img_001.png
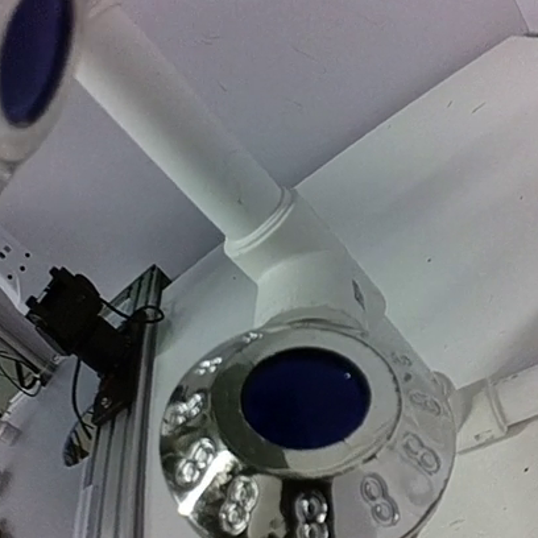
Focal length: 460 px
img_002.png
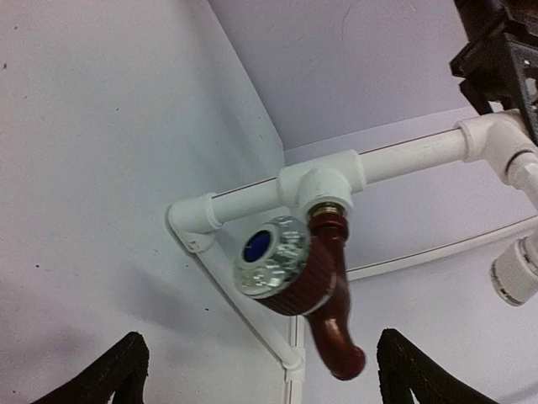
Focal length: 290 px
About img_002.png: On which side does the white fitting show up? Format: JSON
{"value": "right"}
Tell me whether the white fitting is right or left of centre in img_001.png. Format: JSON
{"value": "left"}
